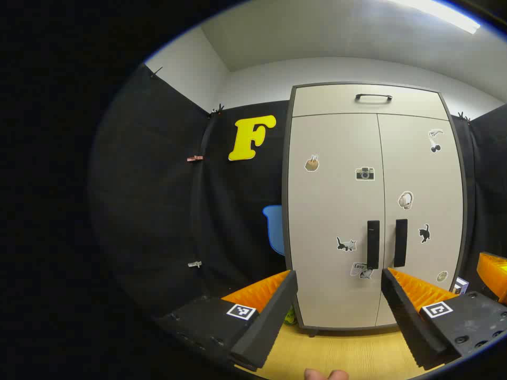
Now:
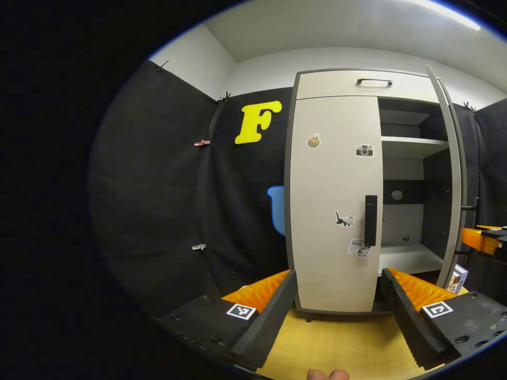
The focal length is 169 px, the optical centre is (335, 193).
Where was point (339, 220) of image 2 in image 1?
[340, 245]
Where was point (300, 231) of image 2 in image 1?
[299, 252]
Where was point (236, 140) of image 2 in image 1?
[230, 157]
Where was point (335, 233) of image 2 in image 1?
[337, 257]
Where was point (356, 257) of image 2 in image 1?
[358, 279]
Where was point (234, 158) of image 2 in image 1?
[228, 175]
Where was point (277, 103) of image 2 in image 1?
[272, 118]
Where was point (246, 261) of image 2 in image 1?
[243, 278]
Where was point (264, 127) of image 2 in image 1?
[258, 143]
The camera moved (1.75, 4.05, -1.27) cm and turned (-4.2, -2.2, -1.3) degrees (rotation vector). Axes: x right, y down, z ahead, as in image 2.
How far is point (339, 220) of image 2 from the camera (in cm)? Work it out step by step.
Same point in image 1: (340, 245)
Lens distortion: too large to triangulate
Depth by eye: about 45.3 cm
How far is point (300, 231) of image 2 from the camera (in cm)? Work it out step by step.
Same point in image 1: (299, 252)
Lens distortion: too large to triangulate
Depth by eye: about 46.2 cm
